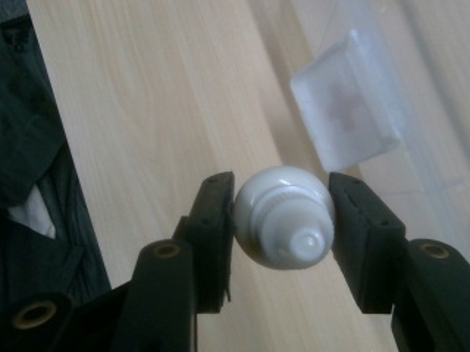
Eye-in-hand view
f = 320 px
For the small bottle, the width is 3 centimetres.
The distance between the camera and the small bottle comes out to 8 centimetres.
